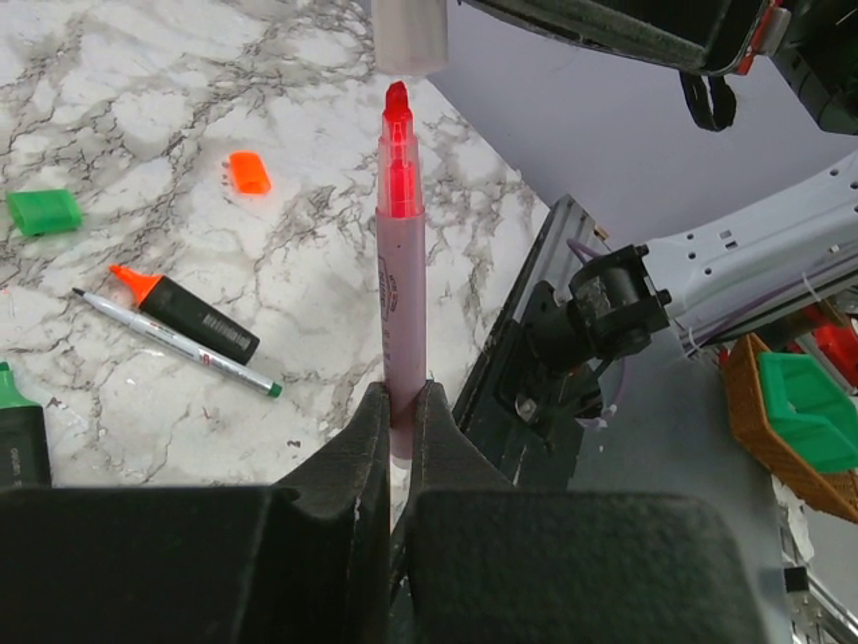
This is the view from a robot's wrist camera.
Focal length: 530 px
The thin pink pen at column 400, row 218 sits 11.4 cm from the camera.
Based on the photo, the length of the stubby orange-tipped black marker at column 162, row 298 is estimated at 9.9 cm.
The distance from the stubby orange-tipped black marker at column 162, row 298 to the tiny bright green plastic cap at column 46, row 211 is 8.1 cm.
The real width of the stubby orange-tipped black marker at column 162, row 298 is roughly 2.4 cm.
